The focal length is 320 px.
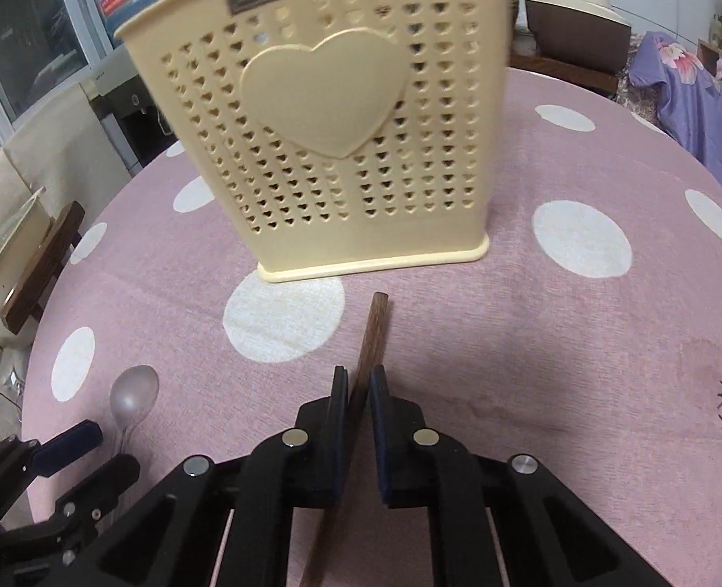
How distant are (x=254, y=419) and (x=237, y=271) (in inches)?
3.82

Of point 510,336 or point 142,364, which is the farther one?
point 142,364

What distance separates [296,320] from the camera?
161 millimetres

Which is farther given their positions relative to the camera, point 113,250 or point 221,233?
point 113,250

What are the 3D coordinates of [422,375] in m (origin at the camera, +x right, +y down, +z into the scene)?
(0.026, 0.035, 0.132)

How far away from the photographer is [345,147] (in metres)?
0.11

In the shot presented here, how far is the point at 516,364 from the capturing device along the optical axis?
127 millimetres

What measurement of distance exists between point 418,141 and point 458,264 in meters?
0.07

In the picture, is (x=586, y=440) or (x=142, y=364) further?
(x=142, y=364)

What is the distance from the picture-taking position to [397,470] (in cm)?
7.2

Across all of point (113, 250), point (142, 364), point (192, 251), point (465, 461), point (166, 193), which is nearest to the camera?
point (465, 461)

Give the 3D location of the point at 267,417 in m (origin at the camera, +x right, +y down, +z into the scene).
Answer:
(-0.042, 0.056, 0.133)

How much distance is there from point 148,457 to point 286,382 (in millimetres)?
91

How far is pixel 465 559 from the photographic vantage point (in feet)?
0.14

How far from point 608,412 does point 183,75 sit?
0.708ft

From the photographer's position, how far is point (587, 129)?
23.9cm

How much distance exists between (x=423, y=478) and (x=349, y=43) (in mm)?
127

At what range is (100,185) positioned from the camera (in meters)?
0.69

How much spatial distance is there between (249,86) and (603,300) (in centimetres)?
18.7

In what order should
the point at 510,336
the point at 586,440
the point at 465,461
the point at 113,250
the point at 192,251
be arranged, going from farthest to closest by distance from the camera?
the point at 113,250 → the point at 192,251 → the point at 510,336 → the point at 586,440 → the point at 465,461

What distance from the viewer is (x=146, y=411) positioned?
14.3 centimetres

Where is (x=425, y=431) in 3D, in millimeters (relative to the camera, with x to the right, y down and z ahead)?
(18, 38, 82)

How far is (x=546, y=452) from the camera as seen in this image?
10.1cm
